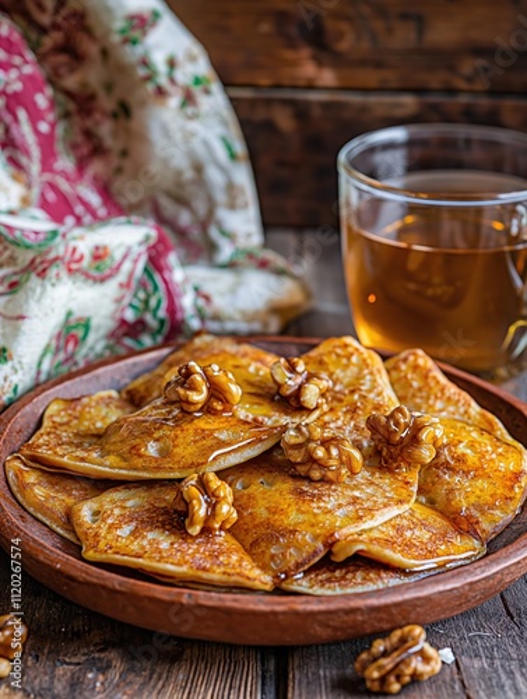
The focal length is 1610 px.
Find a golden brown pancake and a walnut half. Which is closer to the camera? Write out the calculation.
Golden brown pancake: at (167, 431), depth ≈ 64.9 cm
Walnut half: at (399, 660), depth ≈ 58.6 cm
Comparison: 58.6 < 64.9
Closer to the camera: walnut half
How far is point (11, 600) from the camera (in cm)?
64.0
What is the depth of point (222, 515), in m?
0.607
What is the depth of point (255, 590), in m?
0.595
